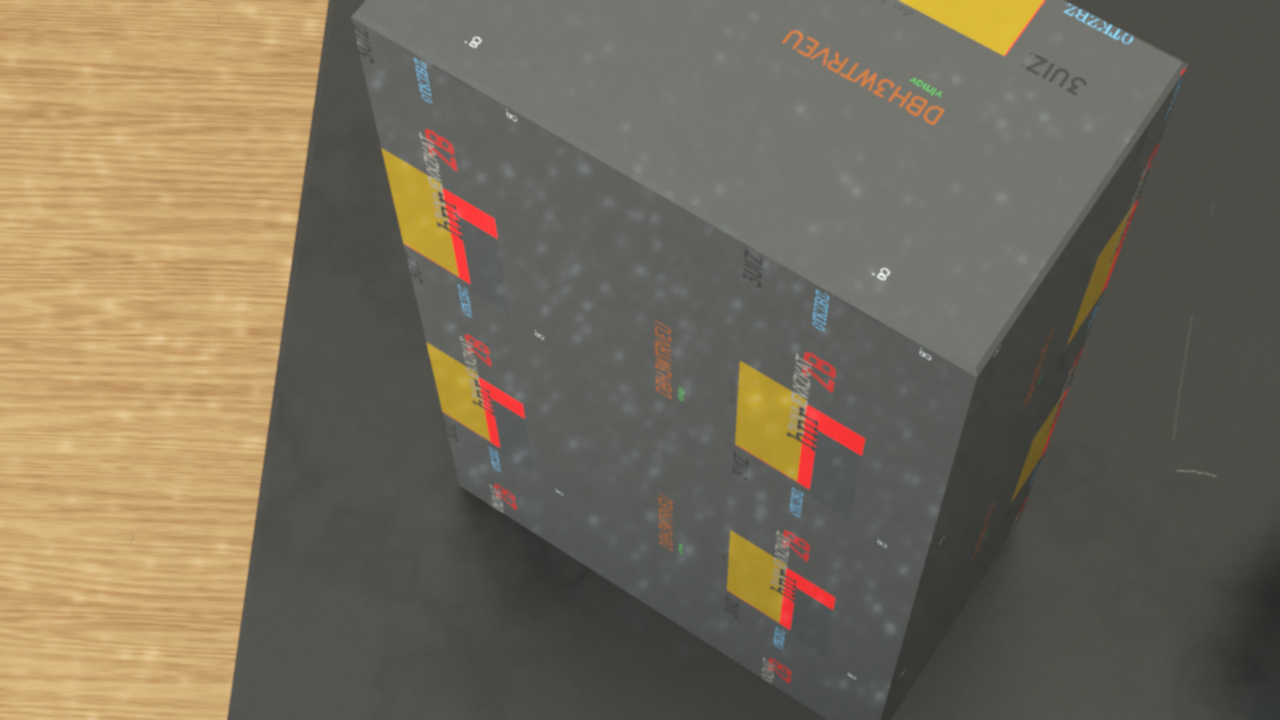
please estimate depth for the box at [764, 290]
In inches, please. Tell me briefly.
The depth of the box at [764, 290] is 11.9 inches.

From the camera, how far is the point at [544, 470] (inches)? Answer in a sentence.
Along the camera's viewing axis, the point at [544, 470] is 16.6 inches out.

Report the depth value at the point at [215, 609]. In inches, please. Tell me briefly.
The depth of the point at [215, 609] is 52.2 inches.

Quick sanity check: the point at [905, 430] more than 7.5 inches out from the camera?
Yep.

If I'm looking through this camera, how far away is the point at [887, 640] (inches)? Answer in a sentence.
The z-distance from the camera to the point at [887, 640] is 15.1 inches.

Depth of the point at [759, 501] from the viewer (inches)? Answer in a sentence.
The point at [759, 501] appears at a camera distance of 14.4 inches.

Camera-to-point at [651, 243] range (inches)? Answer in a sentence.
The range from the camera to the point at [651, 243] is 12.2 inches.

